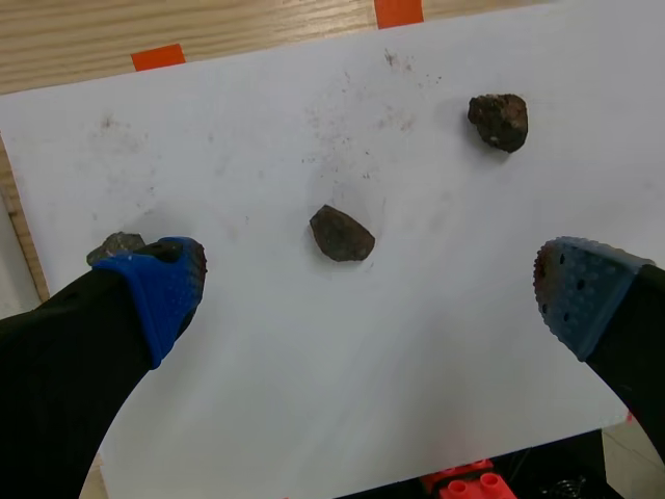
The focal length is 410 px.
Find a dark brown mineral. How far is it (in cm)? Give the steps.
Location: (500, 120)
Edges: (472, 123), (527, 123)
Span in pixels = 527 - 472 = 55 px
Real span ~ 2.2 cm
Depth = focal length * real span / span in pixels = 410 * 2.2 / 55 = 16.4 cm
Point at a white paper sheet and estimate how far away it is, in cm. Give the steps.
Location: (319, 378)
Edges: (328, 41), (402, 478)
Span in pixels = sqrt((402 - 328)**2 + (478 - 41)**2) = 443 px
Real span ~ 20.9 cm
Depth = focal length * real span / span in pixels = 410 * 20.9 / 443 = 19.3 cm
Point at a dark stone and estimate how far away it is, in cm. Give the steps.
Location: (343, 239)
Edges: (314, 216), (365, 257)
Span in pixels = sqrt((365 - 314)**2 + (257 - 216)**2) = 65 px
Real span ~ 2.8 cm
Depth = focal length * real span / span in pixels = 410 * 2.8 / 65 = 17.7 cm
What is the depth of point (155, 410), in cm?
18.5
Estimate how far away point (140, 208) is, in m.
0.172
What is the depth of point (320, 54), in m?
0.172
